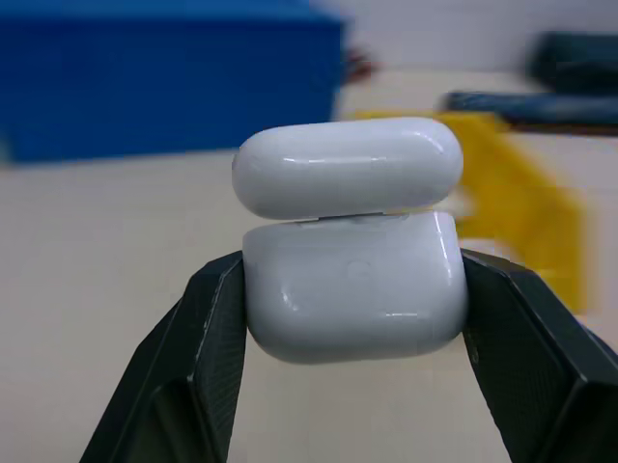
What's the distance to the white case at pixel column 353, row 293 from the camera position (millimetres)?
Around 83 millimetres.
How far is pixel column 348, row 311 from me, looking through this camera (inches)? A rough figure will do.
Around 3 inches.
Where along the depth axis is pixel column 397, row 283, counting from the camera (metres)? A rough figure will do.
Around 0.08 metres.
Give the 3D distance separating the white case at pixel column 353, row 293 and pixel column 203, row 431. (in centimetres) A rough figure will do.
Around 4 centimetres.
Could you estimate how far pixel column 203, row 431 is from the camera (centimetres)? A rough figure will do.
Around 6 centimetres.
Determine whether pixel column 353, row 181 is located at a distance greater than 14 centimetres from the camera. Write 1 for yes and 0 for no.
0
